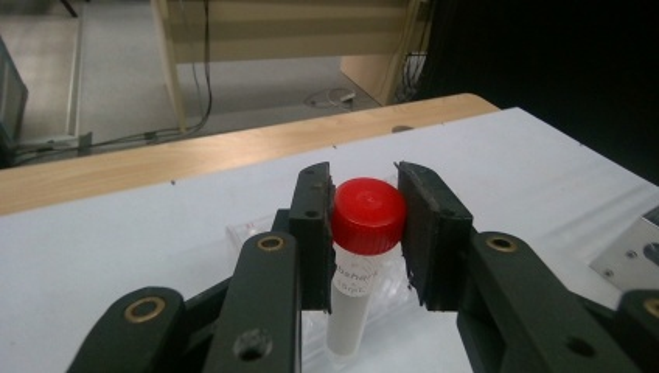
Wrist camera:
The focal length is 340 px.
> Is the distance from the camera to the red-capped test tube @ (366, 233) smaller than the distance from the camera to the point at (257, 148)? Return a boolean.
True
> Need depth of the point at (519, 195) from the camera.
Depth: 42.0 cm.
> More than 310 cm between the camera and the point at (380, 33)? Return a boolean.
False
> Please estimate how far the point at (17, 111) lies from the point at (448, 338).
Approximately 184.7 cm.
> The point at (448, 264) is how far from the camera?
8.0 cm from the camera.
